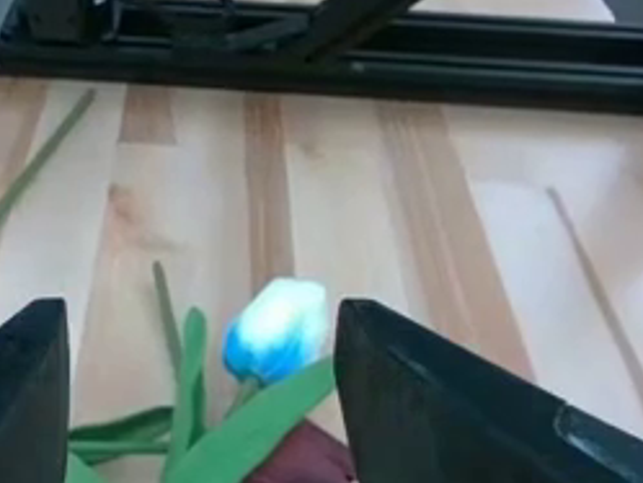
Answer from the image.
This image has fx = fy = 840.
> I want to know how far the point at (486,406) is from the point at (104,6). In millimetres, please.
431
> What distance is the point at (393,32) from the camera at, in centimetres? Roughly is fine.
52
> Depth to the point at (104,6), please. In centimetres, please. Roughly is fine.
46
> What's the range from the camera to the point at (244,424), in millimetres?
259
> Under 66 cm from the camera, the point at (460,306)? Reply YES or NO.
YES
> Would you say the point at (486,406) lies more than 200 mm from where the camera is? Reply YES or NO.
NO
